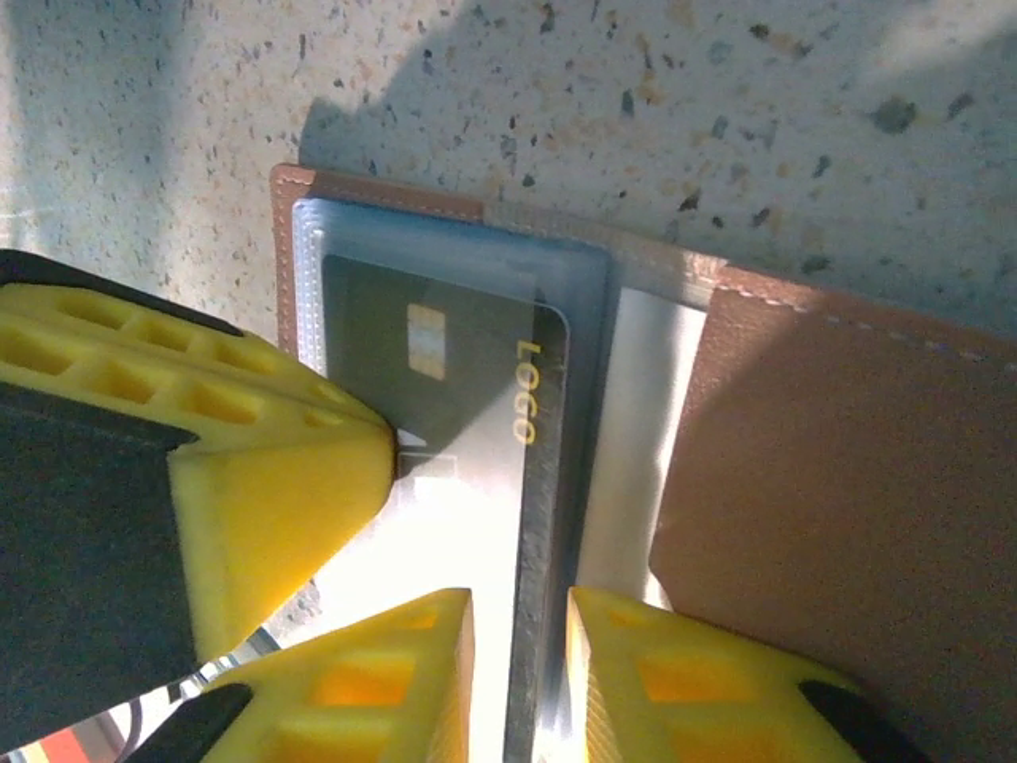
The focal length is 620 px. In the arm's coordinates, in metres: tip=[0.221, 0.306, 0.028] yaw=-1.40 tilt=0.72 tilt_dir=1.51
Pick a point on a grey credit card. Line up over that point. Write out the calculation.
Grey credit card: pixel (456, 364)
Spot straight below the gripper: (539, 604)
Gap right in the picture ≈ -0.015 m
Gap up in the picture ≈ 0.036 m
Picture right, in the arm's axes = (cos(yaw), sin(yaw)) = (cos(-1.40), sin(-1.40)) = (0.170, -0.985)
Picture up, in the arm's axes = (-sin(yaw), cos(yaw)) = (0.985, 0.170)
Move = gap right · picture right + gap up · picture up = -0.015 · (0.170, -0.985) + 0.036 · (0.985, 0.170) = (0.033, 0.021) m
New position = tip + move = (0.221, 0.306) + (0.033, 0.021) = (0.254, 0.327) m
Distance to move = √(0.033² + 0.021²) = 0.039 m
Lined up before moving (within 0.02 m)? 0.039 ≥ 0.02, so no
